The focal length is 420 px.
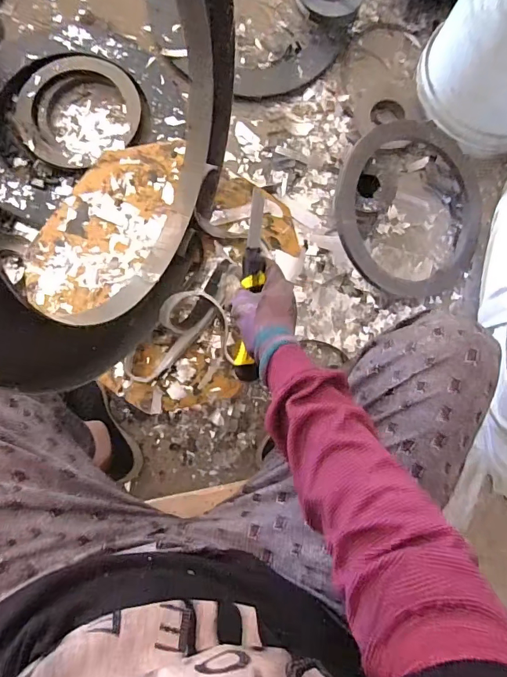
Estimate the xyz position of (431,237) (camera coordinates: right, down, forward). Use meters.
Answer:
(0.390, -0.221, 0.913)

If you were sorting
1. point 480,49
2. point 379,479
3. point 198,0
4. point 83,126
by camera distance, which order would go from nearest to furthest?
point 379,479
point 198,0
point 480,49
point 83,126

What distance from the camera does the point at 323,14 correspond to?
0.933 meters

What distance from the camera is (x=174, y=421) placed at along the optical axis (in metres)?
0.840

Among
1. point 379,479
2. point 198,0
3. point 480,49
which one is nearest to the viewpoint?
point 379,479

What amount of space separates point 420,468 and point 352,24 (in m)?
1.041

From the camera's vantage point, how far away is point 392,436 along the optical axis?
1.361ft

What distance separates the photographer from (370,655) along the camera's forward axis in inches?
10.33

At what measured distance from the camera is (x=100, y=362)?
0.537m

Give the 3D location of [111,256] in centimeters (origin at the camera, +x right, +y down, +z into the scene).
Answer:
(-20.4, -11.8, 60.0)

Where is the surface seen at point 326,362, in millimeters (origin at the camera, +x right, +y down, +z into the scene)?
(151, 48, 862)

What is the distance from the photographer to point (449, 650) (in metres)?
0.234

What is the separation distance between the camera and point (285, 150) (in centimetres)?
92.4

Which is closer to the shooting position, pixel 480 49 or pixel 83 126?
pixel 480 49

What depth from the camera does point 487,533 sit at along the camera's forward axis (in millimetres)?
856

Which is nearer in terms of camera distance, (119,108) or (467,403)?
(467,403)

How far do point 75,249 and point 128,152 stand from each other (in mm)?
169

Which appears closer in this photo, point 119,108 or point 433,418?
point 433,418

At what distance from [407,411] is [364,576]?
17.2cm

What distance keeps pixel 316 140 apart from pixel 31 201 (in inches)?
24.66

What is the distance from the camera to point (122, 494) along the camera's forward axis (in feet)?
1.543

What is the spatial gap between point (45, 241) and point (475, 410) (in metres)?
0.592

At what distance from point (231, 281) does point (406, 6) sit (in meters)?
0.950
